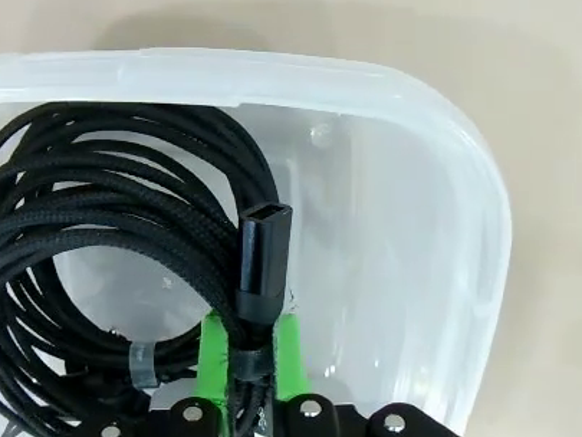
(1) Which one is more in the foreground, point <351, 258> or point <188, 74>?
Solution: Point <188, 74>.
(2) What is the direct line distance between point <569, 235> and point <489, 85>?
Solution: About 94 mm.
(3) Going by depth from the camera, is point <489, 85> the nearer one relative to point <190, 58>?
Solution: Nope.
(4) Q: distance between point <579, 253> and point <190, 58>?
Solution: About 236 mm.
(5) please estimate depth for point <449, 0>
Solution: About 200 mm.
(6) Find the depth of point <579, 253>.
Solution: About 251 mm.
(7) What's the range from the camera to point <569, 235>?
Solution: About 246 mm.
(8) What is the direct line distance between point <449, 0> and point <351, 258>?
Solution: About 124 mm.
